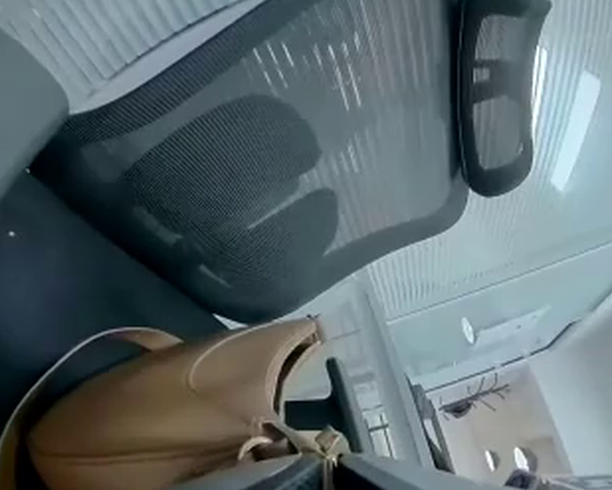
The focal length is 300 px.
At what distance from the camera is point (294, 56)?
30.6 cm

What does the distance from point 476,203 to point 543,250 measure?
530 mm

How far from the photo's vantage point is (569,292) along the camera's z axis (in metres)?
1.342

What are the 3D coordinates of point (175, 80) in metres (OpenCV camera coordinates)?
(-0.122, -0.158, 0.266)

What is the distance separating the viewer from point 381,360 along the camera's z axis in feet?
2.204

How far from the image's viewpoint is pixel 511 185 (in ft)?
1.605

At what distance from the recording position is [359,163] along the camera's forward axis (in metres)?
0.431

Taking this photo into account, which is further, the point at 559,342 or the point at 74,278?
the point at 559,342

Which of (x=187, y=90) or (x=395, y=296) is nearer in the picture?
(x=187, y=90)

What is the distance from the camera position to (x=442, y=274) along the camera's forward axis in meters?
0.976

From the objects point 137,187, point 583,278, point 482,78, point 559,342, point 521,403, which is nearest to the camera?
point 137,187

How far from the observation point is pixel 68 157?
0.915 ft

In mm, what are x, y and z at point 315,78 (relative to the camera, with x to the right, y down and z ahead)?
(9, -191, 332)

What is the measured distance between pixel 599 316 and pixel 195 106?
9.794 ft

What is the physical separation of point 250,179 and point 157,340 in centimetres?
23.3

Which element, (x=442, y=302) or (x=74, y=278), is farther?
(x=442, y=302)

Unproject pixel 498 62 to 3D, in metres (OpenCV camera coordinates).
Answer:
(0.276, -0.287, 0.380)

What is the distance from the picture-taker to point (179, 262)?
0.446 metres

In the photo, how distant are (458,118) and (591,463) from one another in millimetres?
3474

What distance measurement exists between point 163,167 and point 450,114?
0.419 m

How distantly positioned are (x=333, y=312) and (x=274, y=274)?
39.6 cm

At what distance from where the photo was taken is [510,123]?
0.456 metres

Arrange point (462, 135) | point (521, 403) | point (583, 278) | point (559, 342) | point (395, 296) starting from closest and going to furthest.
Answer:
point (462, 135) < point (395, 296) < point (583, 278) < point (559, 342) < point (521, 403)
